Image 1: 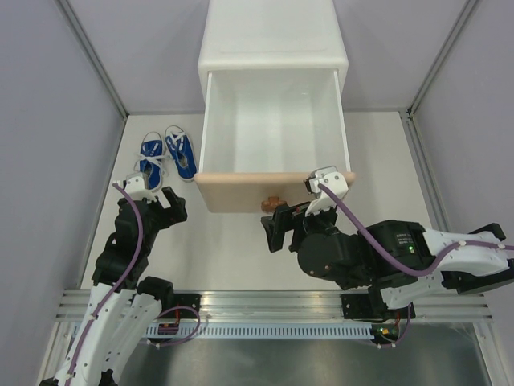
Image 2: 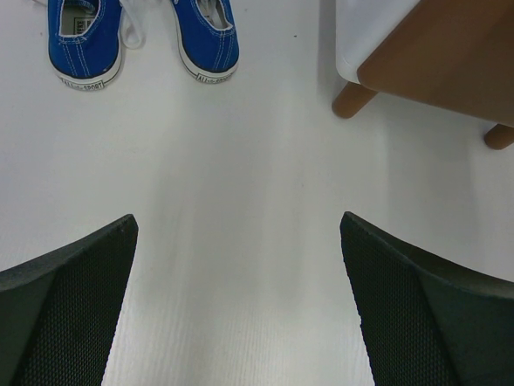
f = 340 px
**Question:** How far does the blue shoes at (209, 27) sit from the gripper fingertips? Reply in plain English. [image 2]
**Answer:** It's 10 in.

